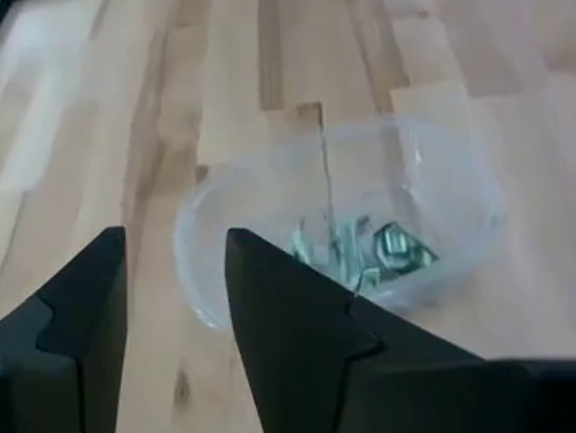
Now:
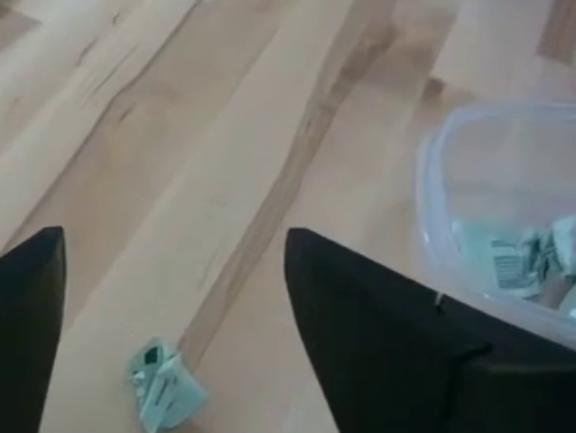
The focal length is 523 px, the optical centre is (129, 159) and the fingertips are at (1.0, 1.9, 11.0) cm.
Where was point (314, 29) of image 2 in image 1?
[110, 172]
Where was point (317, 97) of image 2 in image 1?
[126, 222]
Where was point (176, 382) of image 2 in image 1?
out of view
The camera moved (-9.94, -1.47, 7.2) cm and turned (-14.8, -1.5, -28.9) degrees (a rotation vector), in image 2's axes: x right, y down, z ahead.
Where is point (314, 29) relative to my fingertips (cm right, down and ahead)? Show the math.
In image 1: (110, 172)
Lens distortion: small
Corrected for the turn = (110, 172) rotated by (14.8, 1.5, 28.9) degrees = (153, 33)
Parallax in x = 153 - 314 = -161 px
Pixels from centre = 153 - 129 = 24 px
Depth = (focal length * move right - pixels from centre * move ahead) / parallax = (523 * (-9.94) - 24 * 7.2) / (-161) = (-5198.62 - 172.8) / (-161) = -5371.42 / (-161) = 33.4 cm
Right of the camera = (x - centre x) * depth / focal length = (314 - 129) * 33.4 / 523 = 11.8 cm
Down from the camera = (y - centre y) * depth / focal length = (29 - 159) * 33.4 / 523 = -8.3 cm
From the fingertips = (right, down, depth) - fingertips = (11.8, -8.3, 33.4) - (1.0, 1.9, 11.0) = (10.8, -10.2, 22.4) cm
Between the fingers? no
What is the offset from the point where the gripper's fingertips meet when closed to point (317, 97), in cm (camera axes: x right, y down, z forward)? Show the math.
In image 1: (126, 222)
Lens distortion: small
Corrected for the turn = (126, 222) rotated by (14.8, 1.5, 28.9) degrees = (143, 86)
Parallax in x = 143 - 317 = -174 px
Pixels from centre = 143 - 129 = 14 px
Depth = (focal length * move right - pixels from centre * move ahead) / parallax = (523 * (-9.94) - 14 * 7.2) / (-174) = (-5198.62 - 100.8) / (-174) = -5299.42 / (-174) = 30.5 cm
Right of the camera = (x - centre x) * depth / focal length = (317 - 129) * 30.5 / 523 = 11.0 cm
Down from the camera = (y - centre y) * depth / focal length = (97 - 159) * 30.5 / 523 = -3.6 cm
From the fingertips = (right, down, depth) - fingertips = (11.0, -3.6, 30.5) - (1.0, 1.9, 11.0) = (10.0, -5.5, 19.5) cm
Between the fingers? no
